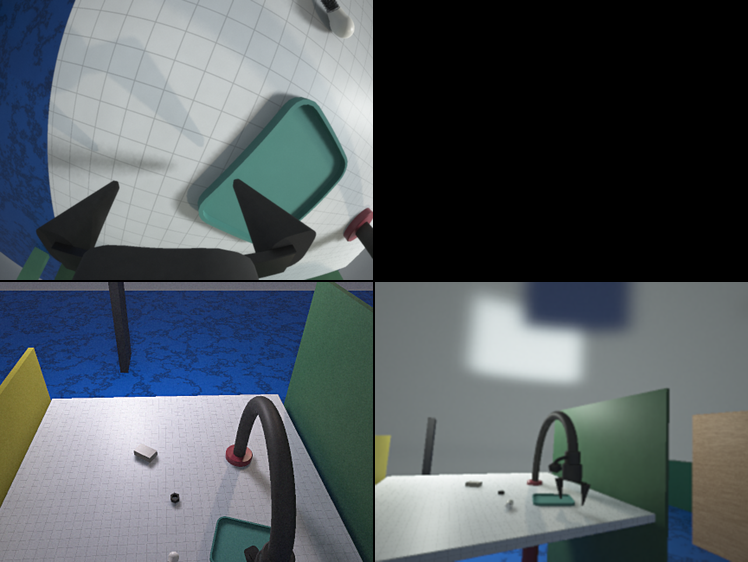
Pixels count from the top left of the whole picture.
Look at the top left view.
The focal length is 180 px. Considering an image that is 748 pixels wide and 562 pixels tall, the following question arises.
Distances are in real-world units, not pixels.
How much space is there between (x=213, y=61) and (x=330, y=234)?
0.39 meters

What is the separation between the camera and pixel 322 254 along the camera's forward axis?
27.4 cm

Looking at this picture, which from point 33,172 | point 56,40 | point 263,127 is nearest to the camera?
point 263,127

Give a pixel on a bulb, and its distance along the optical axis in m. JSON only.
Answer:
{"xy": [339, 19], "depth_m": 0.093}

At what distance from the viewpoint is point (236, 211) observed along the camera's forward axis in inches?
7.31

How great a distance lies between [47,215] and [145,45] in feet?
5.96

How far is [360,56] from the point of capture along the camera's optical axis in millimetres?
122

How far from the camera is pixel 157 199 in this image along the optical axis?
7.05 inches

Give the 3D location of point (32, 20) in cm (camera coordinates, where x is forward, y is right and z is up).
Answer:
(62.5, -95.4, 73.8)

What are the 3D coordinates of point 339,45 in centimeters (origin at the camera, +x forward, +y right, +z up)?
(12.0, 16.2, 10.0)

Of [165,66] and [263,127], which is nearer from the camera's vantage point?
[165,66]

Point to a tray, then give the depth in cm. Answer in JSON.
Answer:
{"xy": [280, 168], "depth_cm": 16.6}

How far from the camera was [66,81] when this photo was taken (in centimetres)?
13.0

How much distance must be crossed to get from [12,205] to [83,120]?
218.1cm

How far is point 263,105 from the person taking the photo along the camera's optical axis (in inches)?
5.69

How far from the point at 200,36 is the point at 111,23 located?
0.243 feet

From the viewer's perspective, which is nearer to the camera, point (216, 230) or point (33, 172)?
point (216, 230)

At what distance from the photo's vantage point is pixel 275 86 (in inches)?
5.45

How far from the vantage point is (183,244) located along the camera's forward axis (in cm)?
21.1
